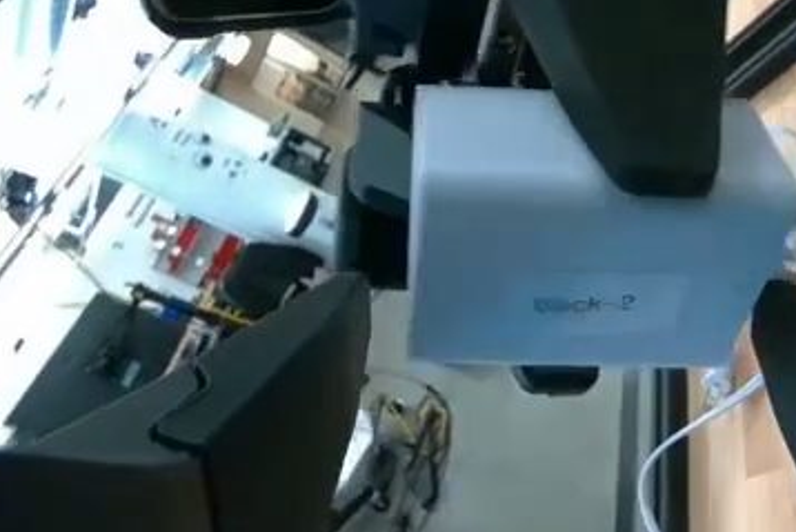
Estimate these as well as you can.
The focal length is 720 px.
Input: If only the left half of the picture were kept, would the white adapter block at (570, 272) be cropped out?
Output: yes
Input: Were the photo reflected across its vertical midline, where would the white adapter block at (570, 272) end up, left or right?
Output: left
